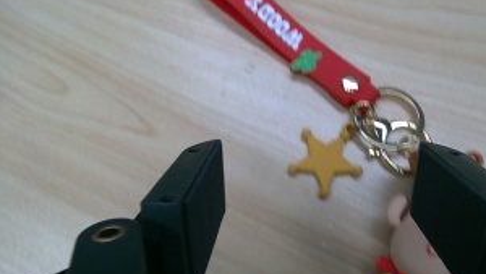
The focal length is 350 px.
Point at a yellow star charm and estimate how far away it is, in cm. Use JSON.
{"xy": [328, 161], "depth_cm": 14.7}
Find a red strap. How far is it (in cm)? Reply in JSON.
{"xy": [287, 36], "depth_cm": 16.1}
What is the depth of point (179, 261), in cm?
7.0
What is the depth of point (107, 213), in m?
0.14
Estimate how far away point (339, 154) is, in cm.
14.8
